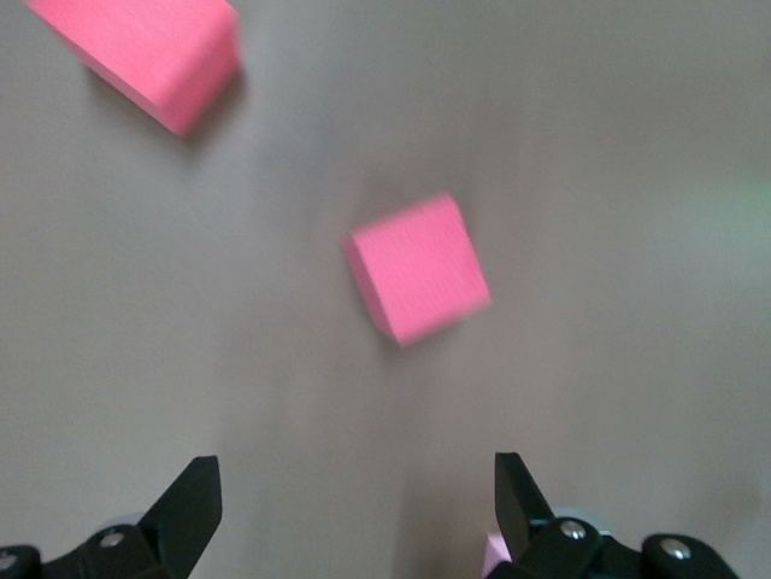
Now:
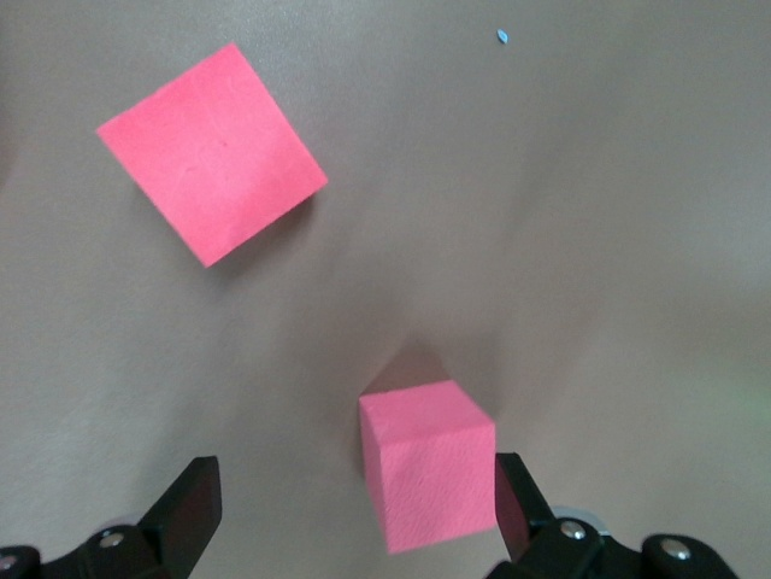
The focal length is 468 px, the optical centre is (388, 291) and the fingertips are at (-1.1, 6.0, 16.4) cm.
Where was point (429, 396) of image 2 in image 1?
[410, 215]
